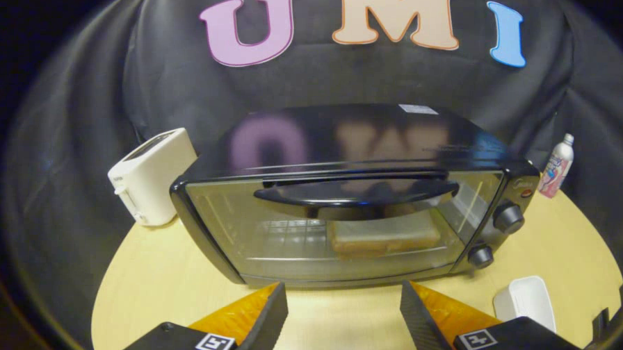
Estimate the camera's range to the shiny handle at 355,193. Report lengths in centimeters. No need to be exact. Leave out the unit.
14

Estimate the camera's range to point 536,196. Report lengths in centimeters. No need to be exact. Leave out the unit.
35

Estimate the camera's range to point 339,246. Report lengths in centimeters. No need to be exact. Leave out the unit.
20

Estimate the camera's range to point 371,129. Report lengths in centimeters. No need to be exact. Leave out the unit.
21

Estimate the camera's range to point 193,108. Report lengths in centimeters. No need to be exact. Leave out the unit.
65

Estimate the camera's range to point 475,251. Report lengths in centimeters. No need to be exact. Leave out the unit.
19

